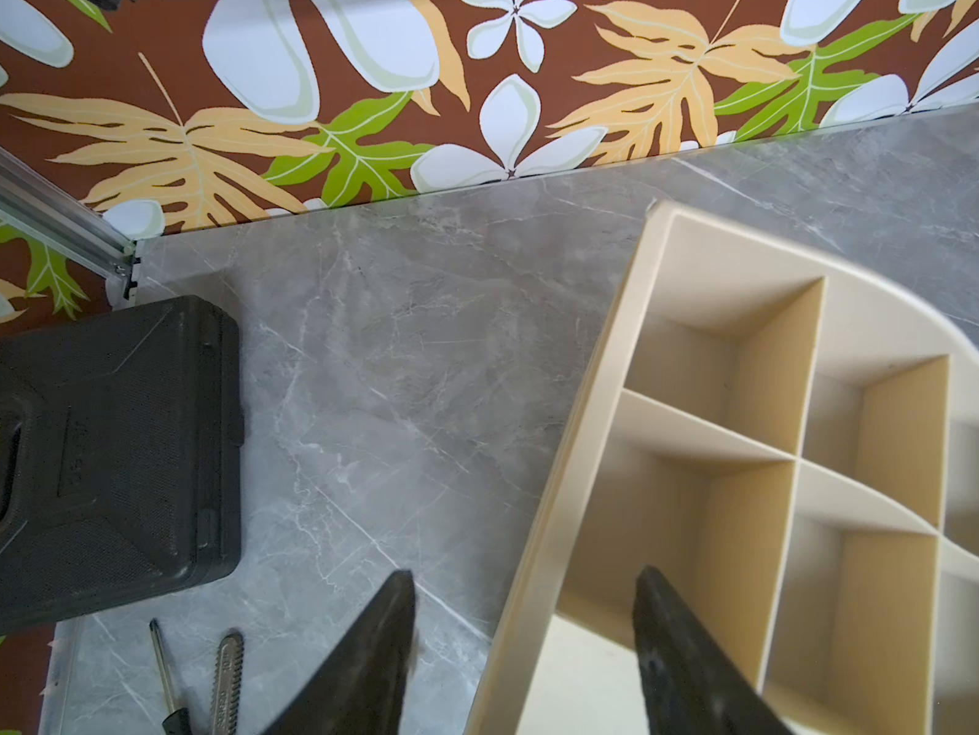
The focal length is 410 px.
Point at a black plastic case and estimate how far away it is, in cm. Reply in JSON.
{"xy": [100, 457], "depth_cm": 32.9}
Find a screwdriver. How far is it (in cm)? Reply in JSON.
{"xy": [163, 674], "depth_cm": 33.1}
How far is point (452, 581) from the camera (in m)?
0.352
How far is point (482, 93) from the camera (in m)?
0.405
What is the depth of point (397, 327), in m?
0.427
